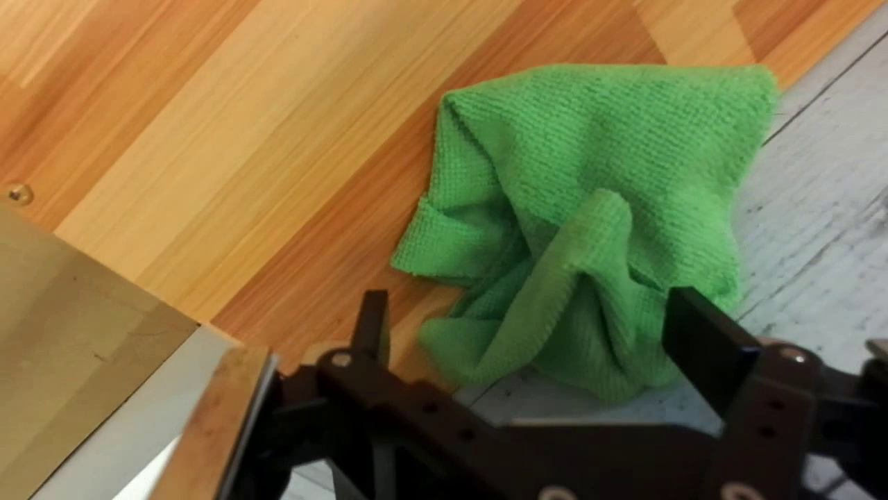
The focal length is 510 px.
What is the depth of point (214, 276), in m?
0.186
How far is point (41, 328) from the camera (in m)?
0.271
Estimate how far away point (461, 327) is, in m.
0.196
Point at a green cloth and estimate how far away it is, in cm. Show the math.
Pixel: (644, 131)
Edge pixels: (562, 382), (596, 65)
Apparent size = √((596 - 562)² + (382 - 65)²) = 319 px
Real size ≈ 10.6 cm
Distance = focal length × real size / apparent size = 510 × 10.6 / 319 = 16.9 cm
